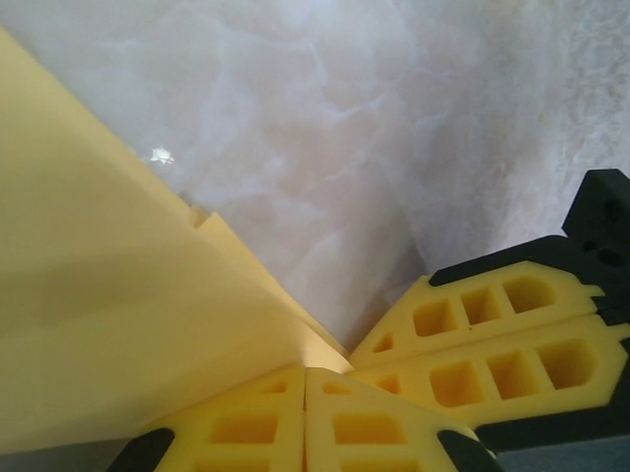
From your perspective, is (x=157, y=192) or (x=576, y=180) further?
(x=576, y=180)

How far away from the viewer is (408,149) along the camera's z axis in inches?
4.80

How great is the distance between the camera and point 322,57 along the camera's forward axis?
0.091 metres

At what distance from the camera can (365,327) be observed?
121mm

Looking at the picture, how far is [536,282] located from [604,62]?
0.860 feet

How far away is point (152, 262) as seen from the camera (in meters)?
0.065

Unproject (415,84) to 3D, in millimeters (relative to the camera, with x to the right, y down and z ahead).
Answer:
(29, -44, 119)

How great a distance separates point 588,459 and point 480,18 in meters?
0.133

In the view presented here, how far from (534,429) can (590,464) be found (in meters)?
0.010

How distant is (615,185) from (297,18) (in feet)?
0.288

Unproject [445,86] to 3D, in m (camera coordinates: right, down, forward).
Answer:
(0.041, -0.047, 0.131)

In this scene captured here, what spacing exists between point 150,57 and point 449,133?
0.340ft

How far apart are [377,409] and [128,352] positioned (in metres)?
0.043

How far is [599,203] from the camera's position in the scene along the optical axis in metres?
0.109

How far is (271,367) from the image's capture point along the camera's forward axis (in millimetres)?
86

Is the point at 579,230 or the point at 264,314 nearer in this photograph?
the point at 264,314

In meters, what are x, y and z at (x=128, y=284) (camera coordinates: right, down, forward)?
(-0.029, 0.007, 0.063)

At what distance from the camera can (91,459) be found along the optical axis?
0.065 m

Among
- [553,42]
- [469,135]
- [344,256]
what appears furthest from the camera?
[553,42]

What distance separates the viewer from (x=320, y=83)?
9.2cm

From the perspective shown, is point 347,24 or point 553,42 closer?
point 347,24

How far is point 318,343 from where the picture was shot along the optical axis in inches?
3.73

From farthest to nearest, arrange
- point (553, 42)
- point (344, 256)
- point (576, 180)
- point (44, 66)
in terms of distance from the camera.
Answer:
point (576, 180) > point (553, 42) > point (344, 256) > point (44, 66)
